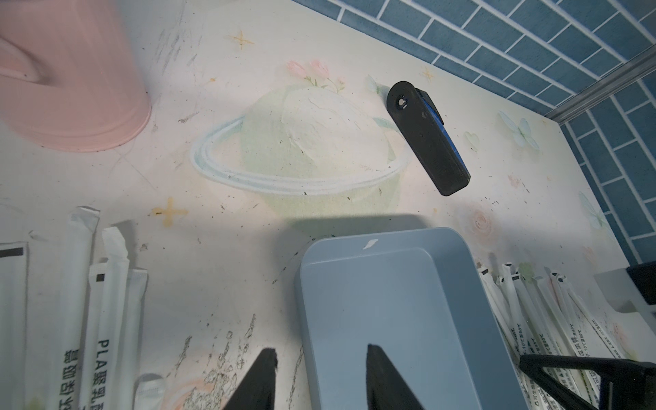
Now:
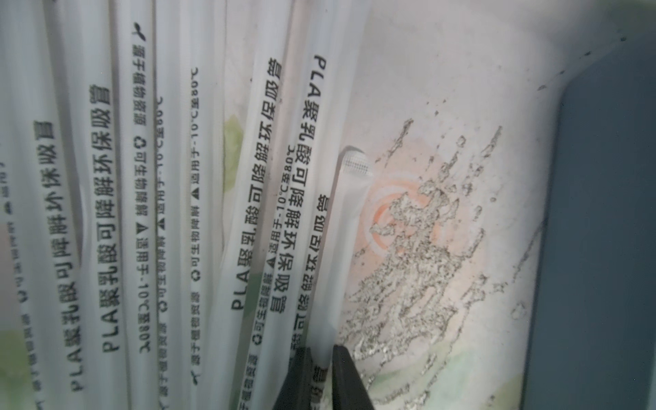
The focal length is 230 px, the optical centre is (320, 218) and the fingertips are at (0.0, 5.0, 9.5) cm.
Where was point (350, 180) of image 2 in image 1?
[145, 403]
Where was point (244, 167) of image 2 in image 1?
out of view
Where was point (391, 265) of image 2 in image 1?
out of view
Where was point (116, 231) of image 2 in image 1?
out of view
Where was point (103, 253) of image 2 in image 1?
out of view
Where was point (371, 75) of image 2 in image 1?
[154, 320]
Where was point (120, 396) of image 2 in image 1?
out of view
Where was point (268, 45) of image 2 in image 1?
[65, 343]
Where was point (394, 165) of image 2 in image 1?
[182, 373]
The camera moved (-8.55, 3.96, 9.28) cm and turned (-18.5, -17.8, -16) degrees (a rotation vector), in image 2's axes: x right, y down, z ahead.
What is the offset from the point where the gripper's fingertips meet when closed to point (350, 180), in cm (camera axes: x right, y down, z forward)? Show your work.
Same point in image 1: (145, 403)
Lens distortion: small
Without the rotation = (145, 403) rotated by (18.5, 17.8, 16) degrees = (231, 256)
Shift in x = 231 − 350 = -119 px
Pixels from centre = 231 − 320 = -89 px
Depth = (focal length × move right − pixels from centre × move ahead) ÷ shift = (230 × (-8.55) − (-89) × 9.28) ÷ (-119) = (-1966.5 − (-825.92)) ÷ (-119) = -1140.58 ÷ (-119) = 9.6 cm
Right of the camera = (x − centre x) × depth ÷ focal length = (350 − 320) × 9.6 ÷ 230 = 1.3 cm
Down from the camera = (y − centre y) × depth ÷ focal length = (180 − 218) × 9.6 ÷ 230 = -1.6 cm
From the fingertips = (right, down, depth) − fingertips = (1.3, -1.6, 9.6) − (0.0, 5.0, 9.5) = (1.3, -6.6, 0.1) cm
Would closing now pinch that exact spot? no
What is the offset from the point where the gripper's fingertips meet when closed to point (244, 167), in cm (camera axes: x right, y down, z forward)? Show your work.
Same point in image 1: out of view, so can't triangulate
Depth ≈ 8.7 cm
Right of the camera = (x − centre x) × depth ÷ focal length = (244 − 320) × 8.7 ÷ 230 = -2.9 cm
Down from the camera = (y − centre y) × depth ÷ focal length = (167 − 218) × 8.7 ÷ 230 = -1.9 cm
From the fingertips = (right, down, depth) − fingertips = (-2.9, -1.9, 8.7) − (0.0, 5.0, 9.5) = (-2.9, -6.9, -0.8) cm
Would closing now pinch that exact spot? no
